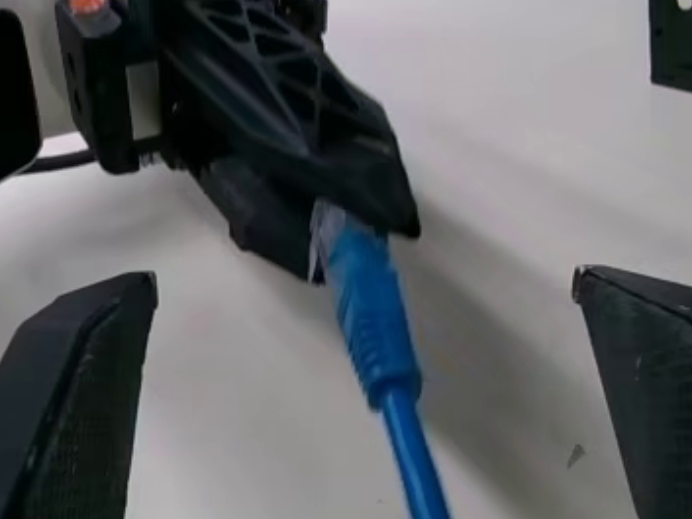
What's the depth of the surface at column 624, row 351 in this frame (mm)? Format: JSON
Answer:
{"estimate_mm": 94}
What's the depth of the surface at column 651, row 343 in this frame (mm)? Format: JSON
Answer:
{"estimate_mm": 86}
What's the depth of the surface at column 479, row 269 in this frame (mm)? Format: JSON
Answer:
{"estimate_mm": 248}
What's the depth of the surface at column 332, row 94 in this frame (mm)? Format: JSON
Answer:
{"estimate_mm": 151}
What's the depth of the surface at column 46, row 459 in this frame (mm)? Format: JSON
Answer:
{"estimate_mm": 62}
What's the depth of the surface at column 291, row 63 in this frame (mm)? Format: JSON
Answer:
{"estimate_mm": 153}
